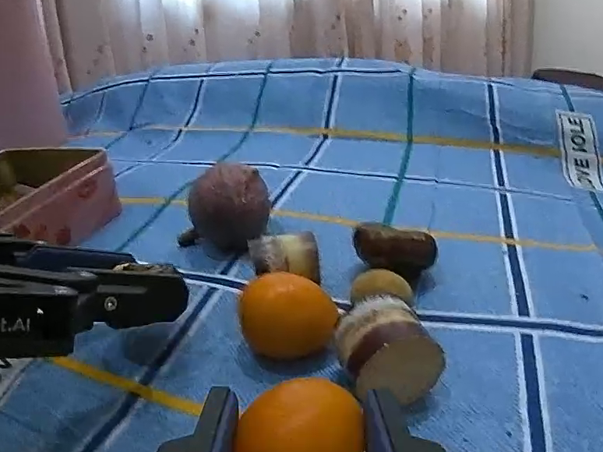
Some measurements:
When the pink jug is spotted after the dark brown wrinkled fruit @ (228, 199) during a straight side-to-side glance across the photo, toward which side, left or right, is the glance moving? Left.
A scan reads the image's pixels row by row starting from the top. Which does it reach first, the dark brown wrinkled fruit @ (228, 199) or the orange @ (301, 431)? The dark brown wrinkled fruit.
Leaving out the nearer of the orange @ (301, 431) and the dark brown wrinkled fruit @ (228, 199) to the camera, is the dark brown wrinkled fruit @ (228, 199) the one left? Yes.
A person stands opposite the camera, facing it. Is 'reach right from the dark brown wrinkled fruit @ (228, 199)' the right advice for getting the pink jug? Yes.
A rope from the camera is just long enough to reach the pink jug. Would it reach the dark brown wrinkled fruit @ (228, 199) too? Yes.
